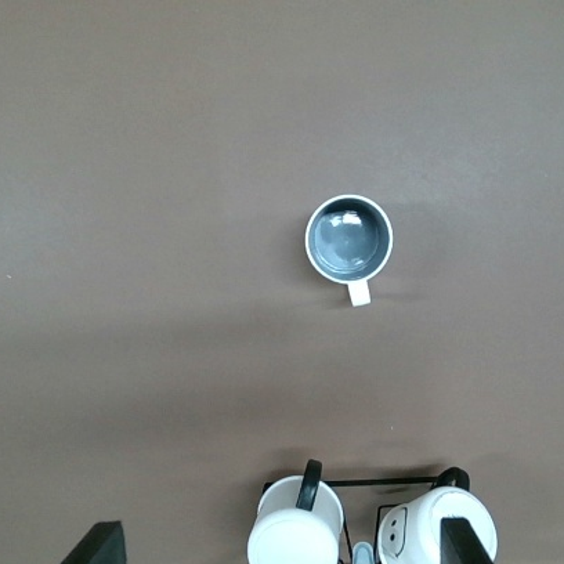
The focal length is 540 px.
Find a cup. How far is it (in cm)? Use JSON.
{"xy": [295, 535], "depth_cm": 49.7}
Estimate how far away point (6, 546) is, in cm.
69.1
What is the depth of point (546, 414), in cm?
62.5
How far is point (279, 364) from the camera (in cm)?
62.8
